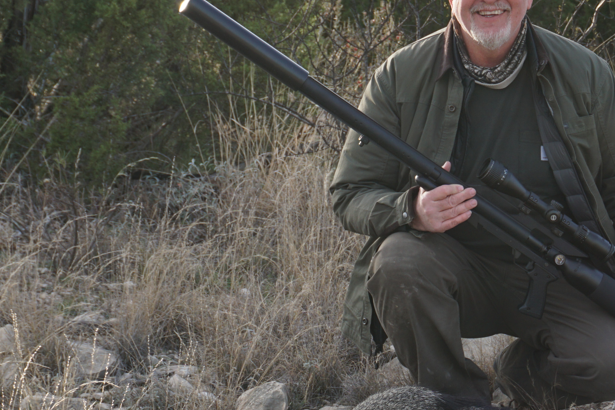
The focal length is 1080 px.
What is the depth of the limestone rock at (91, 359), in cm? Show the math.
Edges: (68, 362), (120, 362)
Actual span ~ 21.4 cm
Span in pixels = 120 - 68 = 52 px
Distance from the camera = focal length * actual span / span in pixels = 1080 * 21.4 / 52 = 444.5 cm
